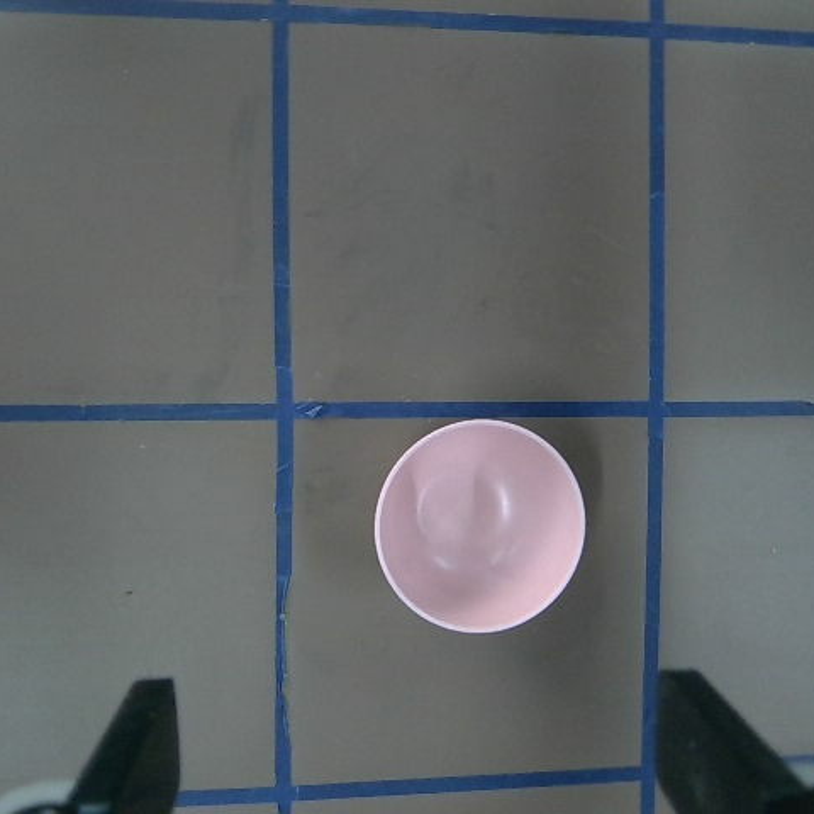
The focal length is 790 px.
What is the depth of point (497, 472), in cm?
47.9
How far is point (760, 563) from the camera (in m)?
0.512
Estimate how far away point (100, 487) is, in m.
0.465
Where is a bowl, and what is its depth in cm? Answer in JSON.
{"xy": [479, 509], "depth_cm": 48.7}
